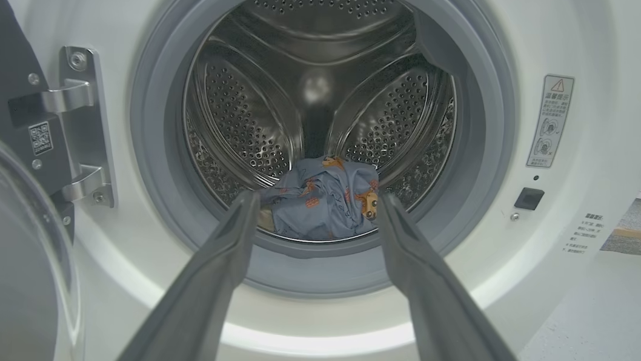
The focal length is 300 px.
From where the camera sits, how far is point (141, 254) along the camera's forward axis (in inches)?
12.71

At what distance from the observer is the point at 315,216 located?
0.420 meters

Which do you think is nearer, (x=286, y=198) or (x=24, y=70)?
(x=24, y=70)

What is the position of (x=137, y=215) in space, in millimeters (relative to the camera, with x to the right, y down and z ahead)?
(-182, 34, 298)

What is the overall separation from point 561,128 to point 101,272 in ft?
1.529

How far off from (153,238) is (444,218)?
0.991 ft

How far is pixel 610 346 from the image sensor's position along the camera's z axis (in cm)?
75.7

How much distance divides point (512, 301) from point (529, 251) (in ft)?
0.215

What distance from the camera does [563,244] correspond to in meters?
0.291

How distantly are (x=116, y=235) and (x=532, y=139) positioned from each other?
16.24 inches

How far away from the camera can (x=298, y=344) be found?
383 millimetres

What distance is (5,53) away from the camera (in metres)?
0.162

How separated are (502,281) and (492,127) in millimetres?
184

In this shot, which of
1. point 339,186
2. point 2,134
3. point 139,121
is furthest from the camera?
point 339,186

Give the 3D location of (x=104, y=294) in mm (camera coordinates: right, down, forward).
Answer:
(-238, 126, 330)

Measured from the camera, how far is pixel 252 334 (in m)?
0.379

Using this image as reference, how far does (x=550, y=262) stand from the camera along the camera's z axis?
11.92 inches

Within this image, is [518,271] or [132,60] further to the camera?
[518,271]

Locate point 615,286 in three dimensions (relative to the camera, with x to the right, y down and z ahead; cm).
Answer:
(100.3, 36.1, 97.0)

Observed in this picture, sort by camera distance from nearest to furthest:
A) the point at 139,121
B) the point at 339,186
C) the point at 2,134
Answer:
the point at 2,134, the point at 139,121, the point at 339,186

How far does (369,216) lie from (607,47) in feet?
0.977

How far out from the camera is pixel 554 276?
314 mm

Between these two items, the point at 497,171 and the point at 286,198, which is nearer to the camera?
the point at 497,171
